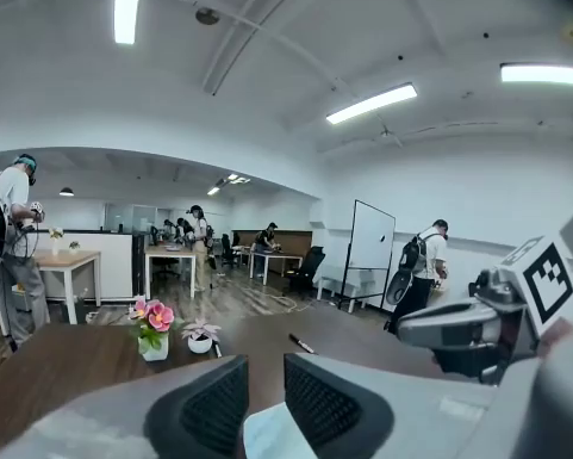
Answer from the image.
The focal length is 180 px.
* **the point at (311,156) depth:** 3.73 m
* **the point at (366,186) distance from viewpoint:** 3.29 m
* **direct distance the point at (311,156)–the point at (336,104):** 1.24 m
